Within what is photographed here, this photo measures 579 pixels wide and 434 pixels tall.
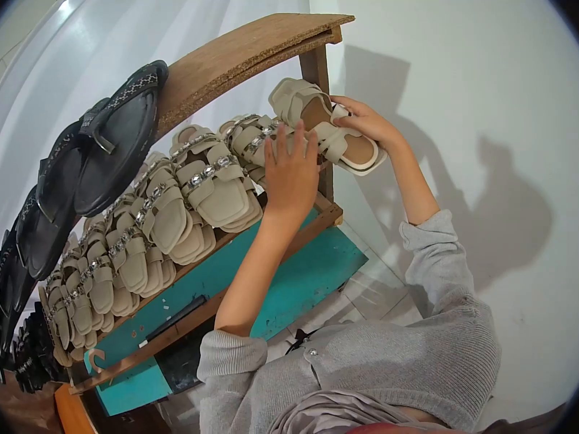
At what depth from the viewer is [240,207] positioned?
0.311 meters

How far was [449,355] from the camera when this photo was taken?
144 mm

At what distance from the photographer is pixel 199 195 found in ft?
1.038

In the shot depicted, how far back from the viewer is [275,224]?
292 millimetres

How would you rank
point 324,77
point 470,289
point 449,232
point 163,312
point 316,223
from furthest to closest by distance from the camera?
1. point 163,312
2. point 316,223
3. point 324,77
4. point 449,232
5. point 470,289

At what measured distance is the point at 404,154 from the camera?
0.313 meters

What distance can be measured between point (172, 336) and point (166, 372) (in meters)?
0.349

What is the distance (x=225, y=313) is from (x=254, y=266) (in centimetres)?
9.3

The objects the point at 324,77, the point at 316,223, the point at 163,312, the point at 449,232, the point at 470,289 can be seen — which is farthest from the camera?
the point at 163,312

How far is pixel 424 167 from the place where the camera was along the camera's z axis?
59.9cm

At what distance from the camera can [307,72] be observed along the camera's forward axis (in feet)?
1.199

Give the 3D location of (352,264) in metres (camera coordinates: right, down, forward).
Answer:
(0.217, 0.164, 0.738)

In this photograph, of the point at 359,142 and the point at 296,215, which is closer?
the point at 296,215

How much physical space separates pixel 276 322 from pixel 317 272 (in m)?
0.222

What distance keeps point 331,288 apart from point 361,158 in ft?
1.651

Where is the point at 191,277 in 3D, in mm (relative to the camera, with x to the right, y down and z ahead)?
(-382, 236, 789)

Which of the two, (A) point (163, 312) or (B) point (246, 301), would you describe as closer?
(B) point (246, 301)

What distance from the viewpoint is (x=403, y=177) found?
33.0cm

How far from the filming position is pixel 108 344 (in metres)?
0.691

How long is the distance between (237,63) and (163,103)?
93mm

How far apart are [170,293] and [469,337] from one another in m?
0.946

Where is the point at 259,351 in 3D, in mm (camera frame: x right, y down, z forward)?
(-41, 193, 276)
